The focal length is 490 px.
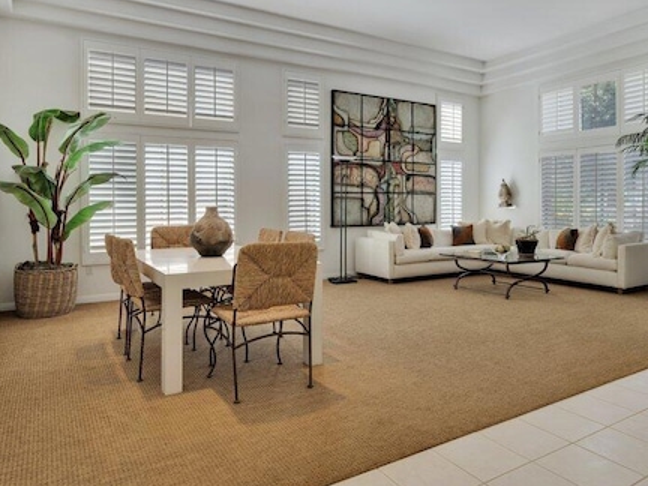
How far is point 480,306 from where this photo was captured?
5.47 metres

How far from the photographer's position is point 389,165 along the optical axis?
8074 millimetres

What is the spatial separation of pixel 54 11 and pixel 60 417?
467cm

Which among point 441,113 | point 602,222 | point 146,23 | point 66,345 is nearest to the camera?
point 66,345

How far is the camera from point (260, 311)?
10.00 ft

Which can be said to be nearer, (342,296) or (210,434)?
(210,434)

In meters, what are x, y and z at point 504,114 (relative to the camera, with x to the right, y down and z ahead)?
(3.16, -2.25, 8.71)

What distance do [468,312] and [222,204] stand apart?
3.37m

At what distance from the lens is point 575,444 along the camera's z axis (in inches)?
93.5

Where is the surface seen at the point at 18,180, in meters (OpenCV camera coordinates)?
(-3.33, -0.68, 5.29)

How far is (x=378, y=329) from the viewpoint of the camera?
14.9 feet

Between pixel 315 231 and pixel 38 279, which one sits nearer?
pixel 38 279

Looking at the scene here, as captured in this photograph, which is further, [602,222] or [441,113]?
[441,113]

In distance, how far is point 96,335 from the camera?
4.26 m

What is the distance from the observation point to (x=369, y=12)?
6.41 meters

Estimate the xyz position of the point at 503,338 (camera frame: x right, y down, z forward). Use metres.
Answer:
(1.52, 0.81, 4.21)

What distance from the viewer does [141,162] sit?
5943 millimetres

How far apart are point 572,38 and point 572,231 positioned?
287 cm

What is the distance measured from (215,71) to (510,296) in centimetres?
470

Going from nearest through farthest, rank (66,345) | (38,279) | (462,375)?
(462,375) < (66,345) < (38,279)

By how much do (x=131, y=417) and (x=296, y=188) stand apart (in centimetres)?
490

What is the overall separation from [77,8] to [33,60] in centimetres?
75

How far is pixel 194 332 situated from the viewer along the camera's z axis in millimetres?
4100
